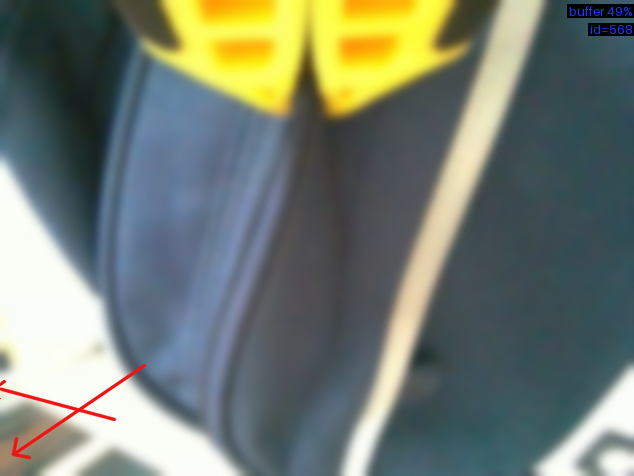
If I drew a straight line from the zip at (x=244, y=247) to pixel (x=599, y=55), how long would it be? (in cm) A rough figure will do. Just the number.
11
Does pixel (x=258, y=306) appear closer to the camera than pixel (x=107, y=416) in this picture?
Yep.
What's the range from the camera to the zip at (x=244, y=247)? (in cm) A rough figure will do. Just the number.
9
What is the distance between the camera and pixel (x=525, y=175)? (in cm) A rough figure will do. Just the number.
12
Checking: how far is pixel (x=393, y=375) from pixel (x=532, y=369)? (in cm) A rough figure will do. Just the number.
5
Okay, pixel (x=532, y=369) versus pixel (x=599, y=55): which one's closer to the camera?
pixel (x=599, y=55)
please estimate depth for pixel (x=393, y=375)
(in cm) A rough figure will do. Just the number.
12
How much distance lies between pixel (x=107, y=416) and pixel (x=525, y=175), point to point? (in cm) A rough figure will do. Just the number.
60
